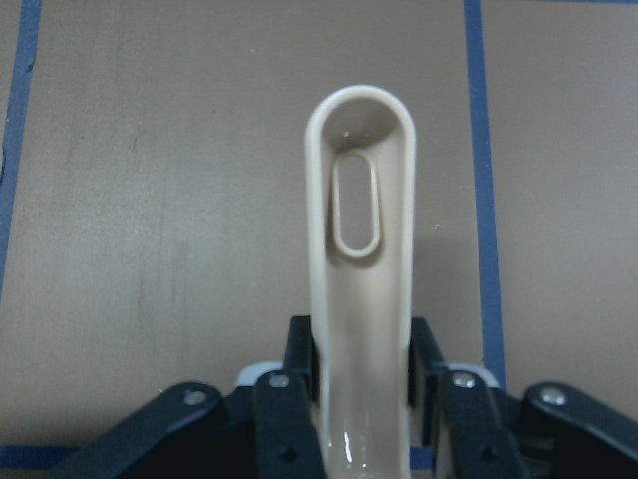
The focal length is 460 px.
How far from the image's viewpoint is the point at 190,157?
0.24 meters

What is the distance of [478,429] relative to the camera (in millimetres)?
88

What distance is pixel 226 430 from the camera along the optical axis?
10.3cm

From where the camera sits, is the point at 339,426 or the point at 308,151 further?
the point at 339,426

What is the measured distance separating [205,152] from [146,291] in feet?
0.25

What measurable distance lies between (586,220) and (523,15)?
0.400 ft

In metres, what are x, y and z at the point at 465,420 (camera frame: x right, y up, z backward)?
(0.028, -0.036, -0.091)

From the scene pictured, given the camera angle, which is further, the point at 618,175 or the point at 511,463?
the point at 618,175

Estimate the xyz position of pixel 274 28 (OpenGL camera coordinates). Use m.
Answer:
(-0.027, 0.117, -0.258)

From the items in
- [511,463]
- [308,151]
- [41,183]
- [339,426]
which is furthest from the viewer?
[41,183]

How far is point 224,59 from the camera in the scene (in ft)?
0.83

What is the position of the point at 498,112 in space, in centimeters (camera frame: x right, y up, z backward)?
(9.4, 6.7, -24.7)

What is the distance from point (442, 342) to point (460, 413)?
13.0 centimetres

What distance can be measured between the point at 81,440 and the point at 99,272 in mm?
77

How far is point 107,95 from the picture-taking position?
24.7 centimetres

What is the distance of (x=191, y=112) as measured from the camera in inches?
9.64

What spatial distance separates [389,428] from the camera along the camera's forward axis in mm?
155

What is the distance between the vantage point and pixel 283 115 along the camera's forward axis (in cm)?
24.6

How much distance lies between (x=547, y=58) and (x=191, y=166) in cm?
20.2

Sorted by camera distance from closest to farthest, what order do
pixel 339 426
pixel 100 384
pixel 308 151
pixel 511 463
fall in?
pixel 511 463, pixel 308 151, pixel 339 426, pixel 100 384

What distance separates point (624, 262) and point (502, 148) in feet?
0.27

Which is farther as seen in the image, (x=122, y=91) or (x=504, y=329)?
(x=122, y=91)

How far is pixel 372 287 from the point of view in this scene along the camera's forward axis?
0.530ft
